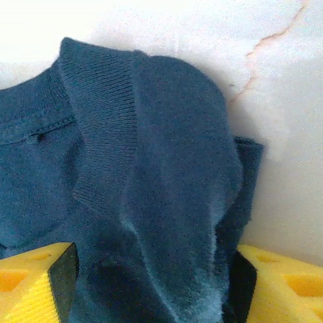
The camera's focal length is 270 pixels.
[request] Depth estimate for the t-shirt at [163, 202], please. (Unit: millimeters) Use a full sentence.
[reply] Measured from the camera, the t-shirt at [163, 202] is 69 millimetres away.
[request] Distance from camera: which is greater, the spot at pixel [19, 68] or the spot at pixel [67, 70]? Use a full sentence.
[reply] Comparing the spot at pixel [19, 68] with the spot at pixel [67, 70], the object at greater depth is the spot at pixel [19, 68].
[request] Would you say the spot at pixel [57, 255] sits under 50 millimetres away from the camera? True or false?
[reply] False.
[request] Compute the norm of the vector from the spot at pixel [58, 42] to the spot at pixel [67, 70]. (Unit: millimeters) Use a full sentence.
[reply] The spot at pixel [58, 42] and the spot at pixel [67, 70] are 38 millimetres apart.
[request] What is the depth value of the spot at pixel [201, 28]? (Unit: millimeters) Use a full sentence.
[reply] The estimated depth of the spot at pixel [201, 28] from the camera is 84 millimetres.
